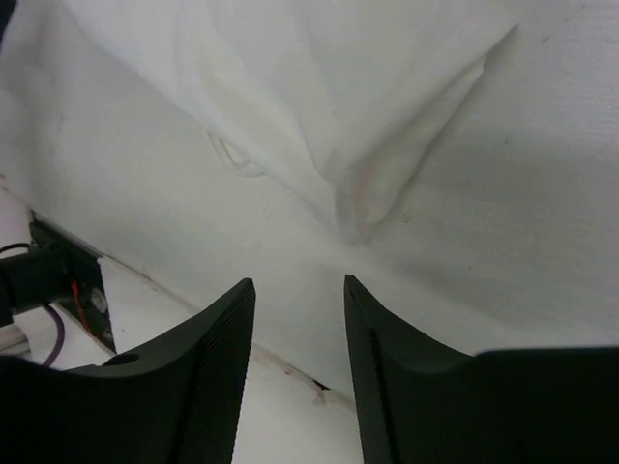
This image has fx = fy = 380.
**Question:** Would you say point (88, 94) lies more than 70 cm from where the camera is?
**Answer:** no

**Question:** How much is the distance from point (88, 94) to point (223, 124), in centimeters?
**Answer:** 17.8

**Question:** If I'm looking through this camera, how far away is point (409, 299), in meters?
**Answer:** 0.176

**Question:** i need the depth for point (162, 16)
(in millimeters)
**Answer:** 221

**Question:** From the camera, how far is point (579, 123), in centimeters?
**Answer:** 12.0

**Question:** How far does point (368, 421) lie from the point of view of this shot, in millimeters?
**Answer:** 80

